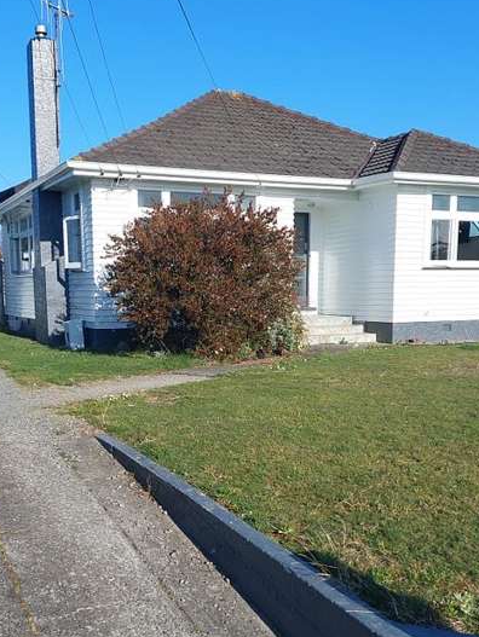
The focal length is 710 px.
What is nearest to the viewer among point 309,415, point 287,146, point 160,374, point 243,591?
point 243,591

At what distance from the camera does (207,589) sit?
3.73 m

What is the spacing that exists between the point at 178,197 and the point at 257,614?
450 inches

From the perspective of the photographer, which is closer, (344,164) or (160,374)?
(160,374)

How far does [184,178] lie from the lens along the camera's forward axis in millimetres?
13823

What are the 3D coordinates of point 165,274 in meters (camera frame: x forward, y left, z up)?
(11.36, 1.19, 0.69)

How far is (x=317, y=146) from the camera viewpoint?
54.2ft

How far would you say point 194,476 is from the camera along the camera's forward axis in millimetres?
4960

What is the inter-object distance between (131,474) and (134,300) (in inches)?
249

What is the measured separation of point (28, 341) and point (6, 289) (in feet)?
18.6

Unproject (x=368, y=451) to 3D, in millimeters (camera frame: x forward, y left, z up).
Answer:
(5445, -988, -1024)

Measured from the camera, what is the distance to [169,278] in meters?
11.4

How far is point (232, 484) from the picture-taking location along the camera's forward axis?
15.6ft

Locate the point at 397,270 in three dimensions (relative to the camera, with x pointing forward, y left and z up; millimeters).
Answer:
(14758, -3191, 962)

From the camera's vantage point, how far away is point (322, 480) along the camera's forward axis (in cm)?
479

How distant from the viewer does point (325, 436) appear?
5.94 meters

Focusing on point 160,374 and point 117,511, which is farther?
point 160,374

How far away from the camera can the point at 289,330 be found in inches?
493

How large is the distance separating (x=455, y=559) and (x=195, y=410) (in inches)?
160

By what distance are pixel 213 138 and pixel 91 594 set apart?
12.8 metres

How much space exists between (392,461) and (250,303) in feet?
22.2

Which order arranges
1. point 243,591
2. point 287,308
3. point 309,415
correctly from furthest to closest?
1. point 287,308
2. point 309,415
3. point 243,591
